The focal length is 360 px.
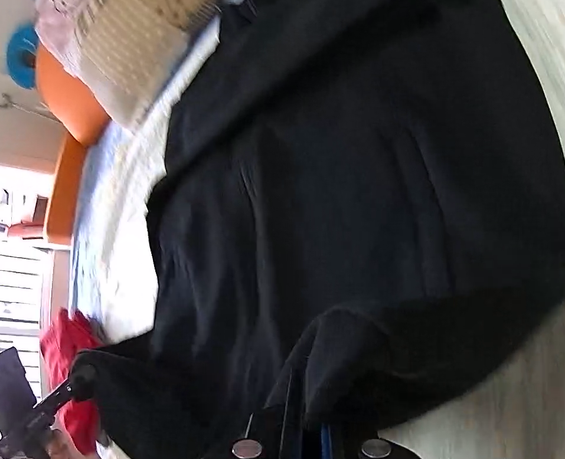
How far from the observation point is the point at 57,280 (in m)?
2.472

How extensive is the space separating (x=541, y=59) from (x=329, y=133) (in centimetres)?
16.7

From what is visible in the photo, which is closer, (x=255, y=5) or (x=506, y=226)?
(x=506, y=226)

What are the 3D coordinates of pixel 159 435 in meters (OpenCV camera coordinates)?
(-0.117, 0.181, 0.278)

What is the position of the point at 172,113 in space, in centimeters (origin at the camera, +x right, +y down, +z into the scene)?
(-18.7, -19.9, 57.5)

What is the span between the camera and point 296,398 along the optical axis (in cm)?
10.1

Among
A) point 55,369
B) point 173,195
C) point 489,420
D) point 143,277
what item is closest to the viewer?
point 489,420

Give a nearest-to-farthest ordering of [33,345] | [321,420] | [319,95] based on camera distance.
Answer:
[321,420], [319,95], [33,345]

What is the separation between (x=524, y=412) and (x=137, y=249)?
0.650 metres

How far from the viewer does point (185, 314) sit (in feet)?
1.292

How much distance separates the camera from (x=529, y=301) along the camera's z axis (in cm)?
13.1

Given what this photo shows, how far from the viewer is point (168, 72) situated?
72.9 cm

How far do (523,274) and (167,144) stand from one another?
50.9 cm

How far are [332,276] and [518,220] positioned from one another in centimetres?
13.0

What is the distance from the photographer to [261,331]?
29.2cm

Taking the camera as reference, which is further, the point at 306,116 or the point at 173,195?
the point at 173,195

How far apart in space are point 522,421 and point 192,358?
1.033 ft

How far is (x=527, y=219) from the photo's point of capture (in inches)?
6.12

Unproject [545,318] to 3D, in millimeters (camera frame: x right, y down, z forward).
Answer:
(122, 38, 133)

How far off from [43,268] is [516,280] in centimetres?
311.8

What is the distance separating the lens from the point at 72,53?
0.728 metres

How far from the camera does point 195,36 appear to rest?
676 millimetres

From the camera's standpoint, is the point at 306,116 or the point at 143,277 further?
the point at 143,277
